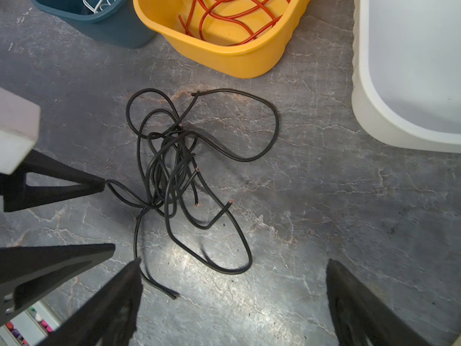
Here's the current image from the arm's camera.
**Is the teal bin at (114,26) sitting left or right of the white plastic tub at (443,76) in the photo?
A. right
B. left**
B

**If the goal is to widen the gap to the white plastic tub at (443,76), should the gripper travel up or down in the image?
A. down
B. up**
A

